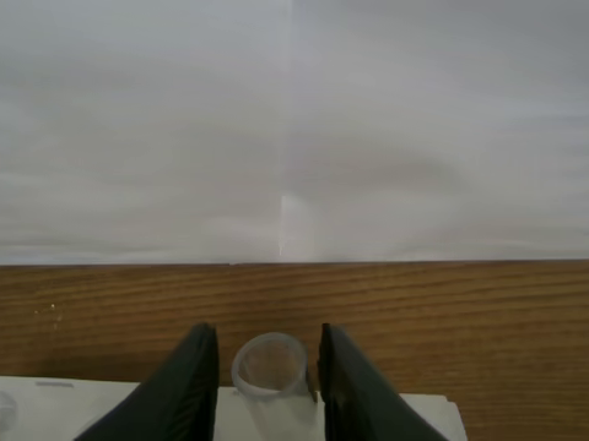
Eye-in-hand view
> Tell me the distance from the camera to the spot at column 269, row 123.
22.9 centimeters
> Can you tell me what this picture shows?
Two dark gripper fingers are on either side of a clear, round-topped object, with a pale flat item beneath, a brown wood-grain surface and a large white sheet or panel beyond.
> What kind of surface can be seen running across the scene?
A brown wood-grain surface
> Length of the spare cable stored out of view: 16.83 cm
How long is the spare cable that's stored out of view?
The spare cable is 16.83 cm long.
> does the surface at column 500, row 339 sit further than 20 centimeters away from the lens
yes
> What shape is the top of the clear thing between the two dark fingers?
Round, like a circle
